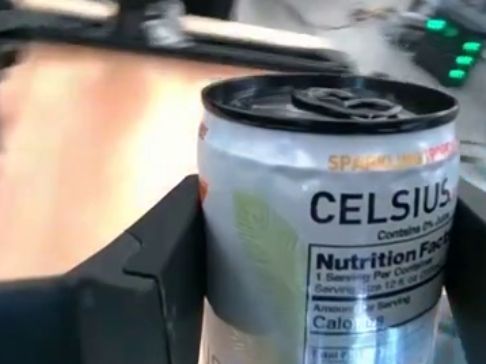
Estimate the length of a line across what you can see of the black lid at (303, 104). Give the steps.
Actual size ≈ 5.2 cm
Opposite edges: (205, 104), (456, 104)
Size in pixels = 456 - 205 = 251 px
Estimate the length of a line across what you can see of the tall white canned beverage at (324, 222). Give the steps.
Actual size ≈ 4.7 cm
Opposite edges: (207, 222), (450, 222)
Size in pixels = 450 - 207 = 243 px
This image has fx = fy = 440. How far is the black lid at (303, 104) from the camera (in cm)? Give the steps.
Depth = focal length * actual size / size in pixels = 440 * 5.2 / 251 = 9.1 cm
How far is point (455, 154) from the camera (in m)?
0.09
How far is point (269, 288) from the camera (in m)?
0.08
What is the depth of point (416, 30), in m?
3.90
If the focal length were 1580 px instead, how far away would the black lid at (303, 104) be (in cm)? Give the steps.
Depth = focal length * actual size / size in pixels = 1580 * 5.2 / 251 = 32.7 cm
